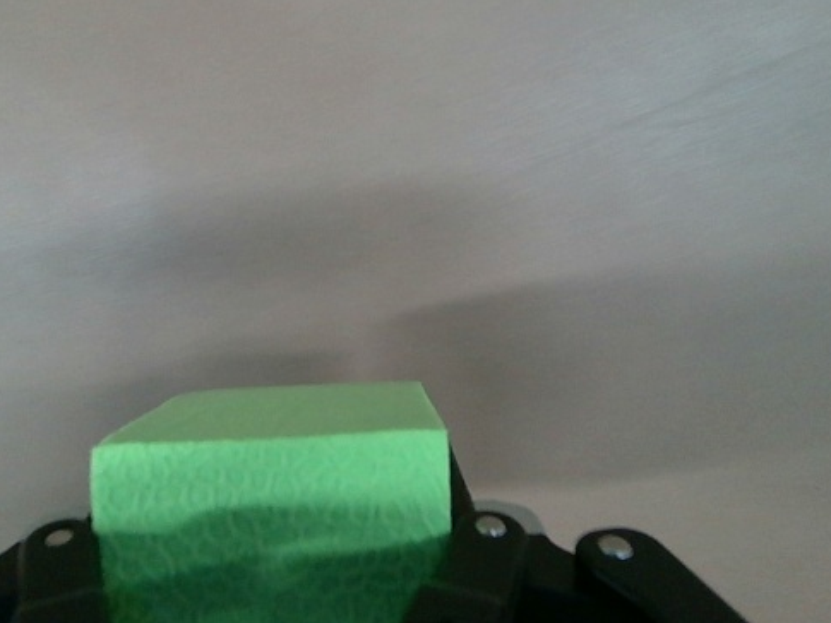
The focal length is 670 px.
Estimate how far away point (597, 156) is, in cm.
21.7
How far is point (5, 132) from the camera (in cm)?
25.1
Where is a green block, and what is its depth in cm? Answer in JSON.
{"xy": [269, 505], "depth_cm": 10.7}
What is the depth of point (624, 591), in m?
0.09
